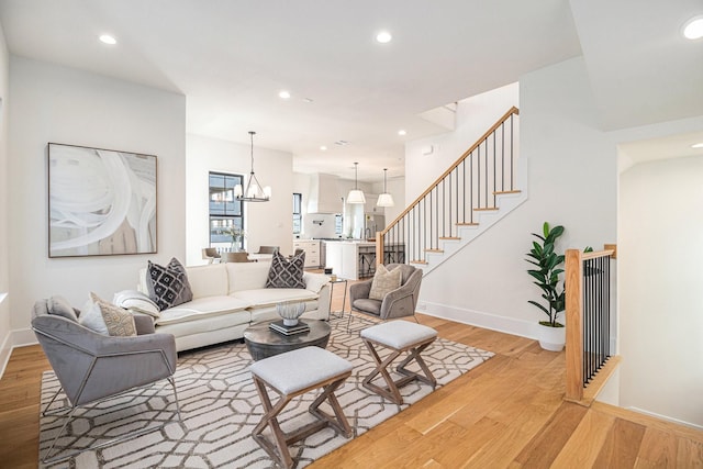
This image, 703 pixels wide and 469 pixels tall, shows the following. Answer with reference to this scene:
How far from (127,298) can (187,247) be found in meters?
3.94

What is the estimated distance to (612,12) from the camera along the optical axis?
243cm

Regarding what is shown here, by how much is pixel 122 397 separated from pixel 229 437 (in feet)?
3.70

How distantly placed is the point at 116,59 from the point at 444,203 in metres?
4.97

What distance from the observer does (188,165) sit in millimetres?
6664

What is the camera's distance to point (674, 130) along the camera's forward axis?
3.10 metres

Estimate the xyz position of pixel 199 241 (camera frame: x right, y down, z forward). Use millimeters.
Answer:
(-3126, 135, 6879)

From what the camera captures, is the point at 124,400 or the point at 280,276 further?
the point at 280,276

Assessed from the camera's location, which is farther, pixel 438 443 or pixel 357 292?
pixel 357 292

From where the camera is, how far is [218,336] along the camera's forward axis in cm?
349

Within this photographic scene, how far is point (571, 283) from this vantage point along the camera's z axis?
253 centimetres

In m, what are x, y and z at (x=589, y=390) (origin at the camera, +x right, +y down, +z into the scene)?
(1.87, 1.23, 2.63)

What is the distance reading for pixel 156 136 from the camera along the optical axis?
444 cm

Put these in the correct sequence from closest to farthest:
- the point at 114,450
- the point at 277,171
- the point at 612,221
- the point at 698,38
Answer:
the point at 114,450 → the point at 698,38 → the point at 612,221 → the point at 277,171

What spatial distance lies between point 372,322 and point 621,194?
146 inches

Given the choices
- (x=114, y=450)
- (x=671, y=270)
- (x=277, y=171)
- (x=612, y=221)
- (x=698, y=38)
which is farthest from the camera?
(x=277, y=171)

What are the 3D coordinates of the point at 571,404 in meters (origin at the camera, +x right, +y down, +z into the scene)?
(1.62, 1.25, 2.46)

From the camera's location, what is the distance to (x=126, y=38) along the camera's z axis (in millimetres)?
3232

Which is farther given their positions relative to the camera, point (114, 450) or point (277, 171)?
point (277, 171)

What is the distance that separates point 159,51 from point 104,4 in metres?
0.69

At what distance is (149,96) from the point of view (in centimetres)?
437

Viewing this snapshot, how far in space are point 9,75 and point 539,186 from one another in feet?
19.6

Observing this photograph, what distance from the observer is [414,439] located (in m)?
2.04
